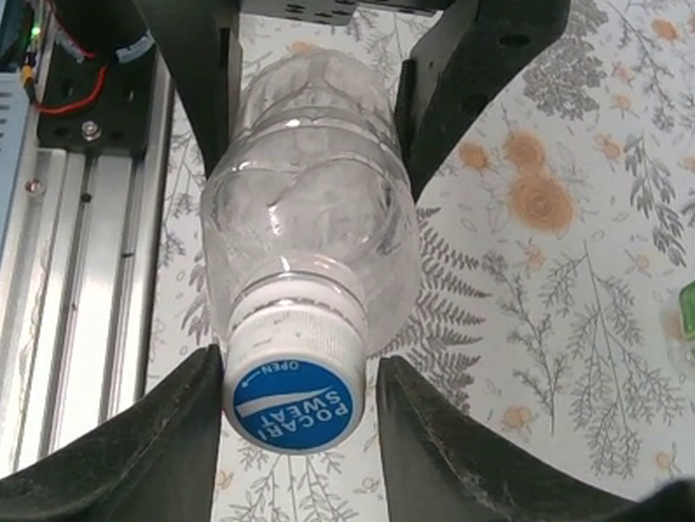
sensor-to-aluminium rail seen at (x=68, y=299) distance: 16 inches
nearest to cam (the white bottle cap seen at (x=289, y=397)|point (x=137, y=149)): The white bottle cap seen at (x=289, y=397)
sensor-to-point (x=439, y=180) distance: 19 inches
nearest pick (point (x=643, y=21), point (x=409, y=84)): Point (x=409, y=84)
